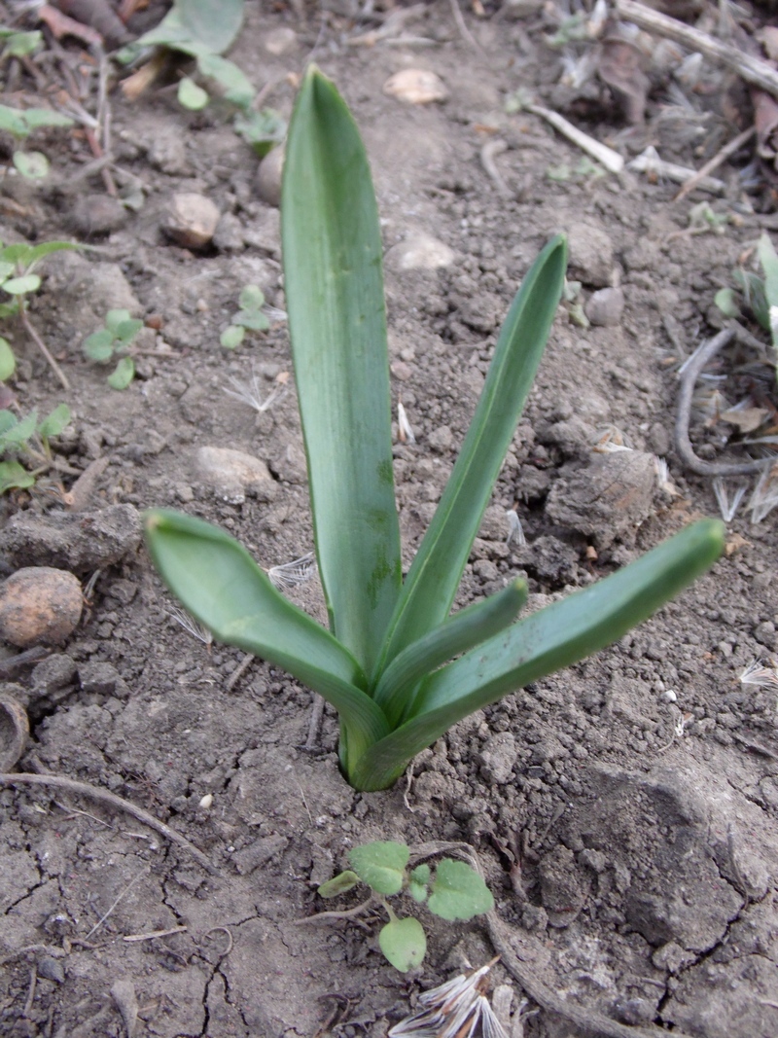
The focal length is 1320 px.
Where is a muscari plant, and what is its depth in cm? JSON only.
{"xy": [358, 513], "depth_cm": 25.8}
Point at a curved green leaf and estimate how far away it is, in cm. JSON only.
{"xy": [339, 361], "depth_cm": 25.6}
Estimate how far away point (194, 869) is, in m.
0.259
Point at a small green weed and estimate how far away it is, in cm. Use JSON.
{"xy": [414, 882], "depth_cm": 24.3}
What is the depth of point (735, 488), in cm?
33.8
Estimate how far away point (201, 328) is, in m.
0.359
